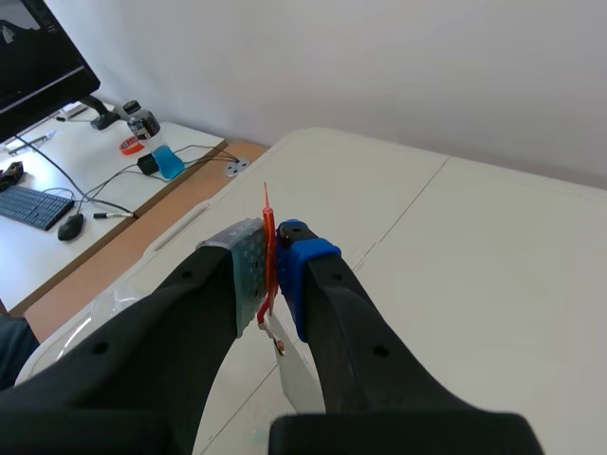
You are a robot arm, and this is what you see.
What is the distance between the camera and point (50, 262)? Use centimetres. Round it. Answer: 94
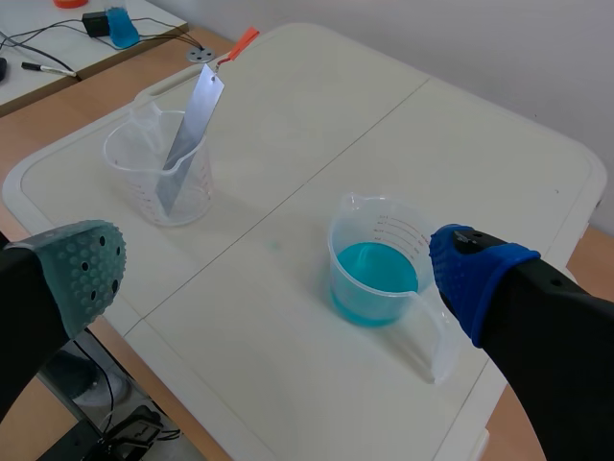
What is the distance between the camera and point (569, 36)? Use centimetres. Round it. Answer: 55
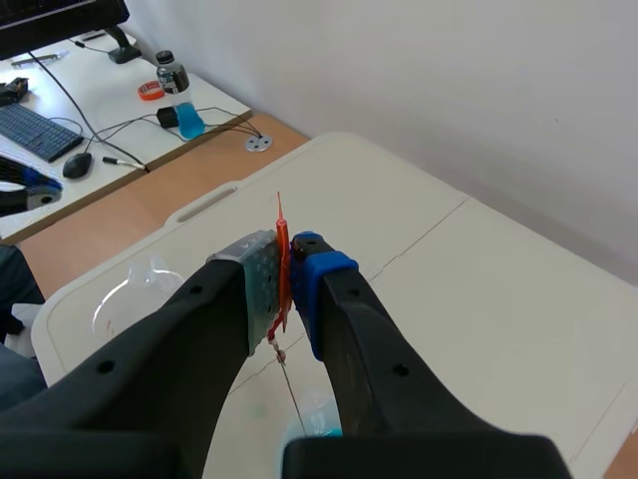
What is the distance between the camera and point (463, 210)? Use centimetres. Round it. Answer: 54
